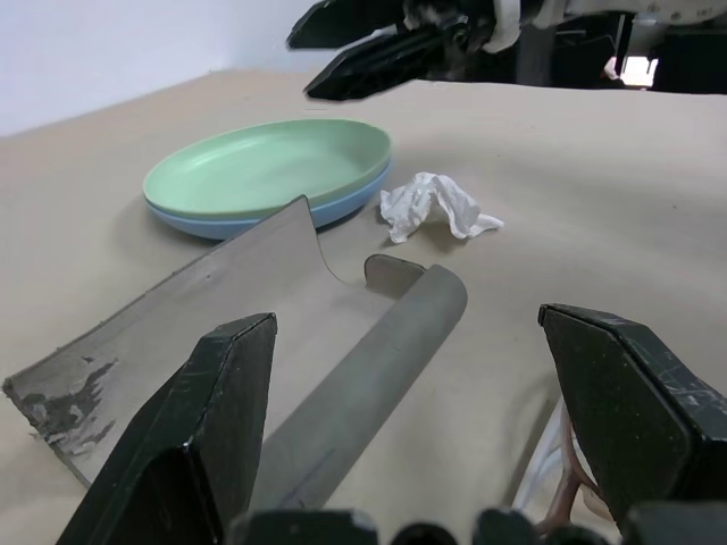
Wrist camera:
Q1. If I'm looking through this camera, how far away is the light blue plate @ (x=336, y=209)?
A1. About 0.298 m from the camera.

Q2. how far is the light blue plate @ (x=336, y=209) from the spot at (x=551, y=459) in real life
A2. The distance is about 0.196 m.

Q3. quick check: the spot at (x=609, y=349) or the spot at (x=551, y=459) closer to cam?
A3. The spot at (x=609, y=349).

